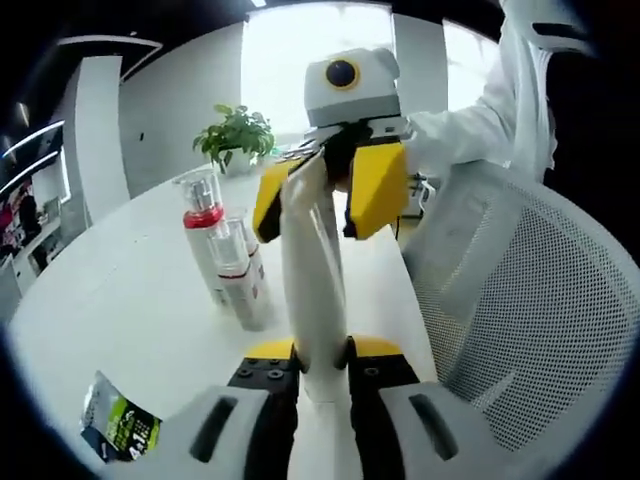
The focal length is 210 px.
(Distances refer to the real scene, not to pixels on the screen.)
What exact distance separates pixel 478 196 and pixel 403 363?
0.239m

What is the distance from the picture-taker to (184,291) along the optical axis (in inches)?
9.98

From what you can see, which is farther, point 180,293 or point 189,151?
point 189,151

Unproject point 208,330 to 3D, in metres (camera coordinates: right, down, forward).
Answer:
(-0.136, 0.106, 0.203)

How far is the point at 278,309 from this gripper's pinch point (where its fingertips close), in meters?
0.132

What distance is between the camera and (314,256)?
0.222 ft

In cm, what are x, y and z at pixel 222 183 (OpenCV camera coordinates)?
(-41.2, -22.8, 76.0)

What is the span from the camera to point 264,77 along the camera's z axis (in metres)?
1.788

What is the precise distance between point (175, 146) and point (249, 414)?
304.9 cm

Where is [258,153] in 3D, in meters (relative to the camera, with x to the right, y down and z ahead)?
(-0.323, -0.423, 0.936)

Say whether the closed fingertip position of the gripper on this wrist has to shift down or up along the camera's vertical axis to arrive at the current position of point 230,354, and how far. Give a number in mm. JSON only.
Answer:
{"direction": "down", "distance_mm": 68}

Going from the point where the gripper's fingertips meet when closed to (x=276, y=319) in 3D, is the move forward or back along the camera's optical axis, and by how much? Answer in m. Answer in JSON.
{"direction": "forward", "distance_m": 0.102}

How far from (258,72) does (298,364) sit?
8.795 feet

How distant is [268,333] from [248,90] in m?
2.584

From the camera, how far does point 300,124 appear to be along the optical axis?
2090 millimetres

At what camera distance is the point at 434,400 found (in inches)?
1.80

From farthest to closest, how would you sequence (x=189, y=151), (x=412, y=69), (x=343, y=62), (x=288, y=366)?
(x=189, y=151), (x=412, y=69), (x=343, y=62), (x=288, y=366)

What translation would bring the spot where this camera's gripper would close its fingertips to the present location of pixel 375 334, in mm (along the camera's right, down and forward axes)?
(58, 52, 84)

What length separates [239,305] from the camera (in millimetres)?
186

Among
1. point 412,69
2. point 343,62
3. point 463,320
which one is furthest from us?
point 412,69

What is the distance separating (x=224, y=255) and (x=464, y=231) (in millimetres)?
270

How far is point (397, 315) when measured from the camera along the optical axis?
228mm

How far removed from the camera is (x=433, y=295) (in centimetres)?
24.5

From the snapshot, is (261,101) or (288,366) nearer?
(288,366)

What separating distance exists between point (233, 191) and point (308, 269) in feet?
2.225

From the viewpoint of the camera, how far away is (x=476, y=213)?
0.700ft

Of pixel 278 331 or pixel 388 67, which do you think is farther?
pixel 278 331
